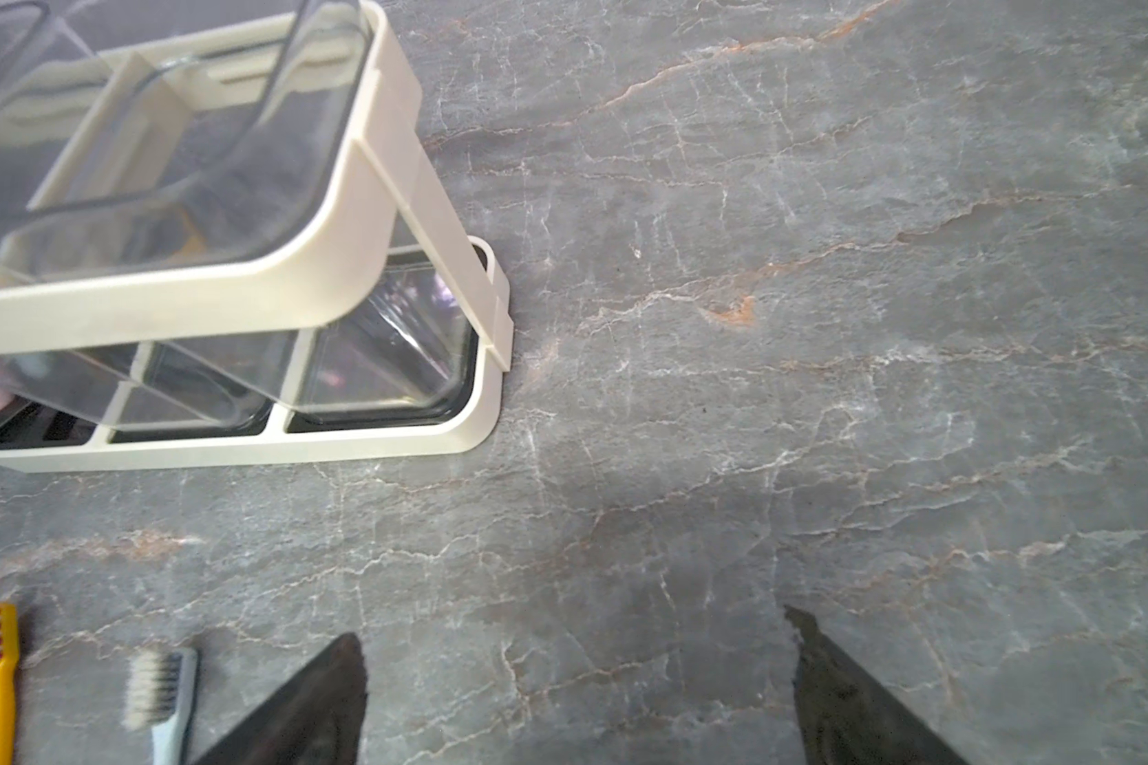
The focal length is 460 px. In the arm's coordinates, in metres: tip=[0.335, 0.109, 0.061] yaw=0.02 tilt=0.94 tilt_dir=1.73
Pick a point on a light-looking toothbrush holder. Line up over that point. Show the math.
Light-looking toothbrush holder: at (161, 305)
Going straight down, the gripper lands at: (607, 660)
Gap right in the picture ≈ -0.076 m
Gap up in the picture ≈ 0.059 m
Picture right, in the arm's axes = (cos(yaw), sin(yaw)) = (cos(0.02), sin(0.02)) = (1.000, 0.020)
Picture up, in the arm's axes = (-sin(yaw), cos(yaw)) = (-0.020, 1.000)
Move = gap right * picture right + gap up * picture up = -0.076 * (1.000, 0.020) + 0.059 * (-0.020, 1.000) = (-0.077, 0.057) m
Target = tip + move = (0.335, 0.109) + (-0.077, 0.057) = (0.258, 0.166) m
Length of the move = sqrt((-0.077)^2 + 0.057^2) = 0.096 m
Lined up already (within 0.02 m)? 0.096 >= 0.02, so no
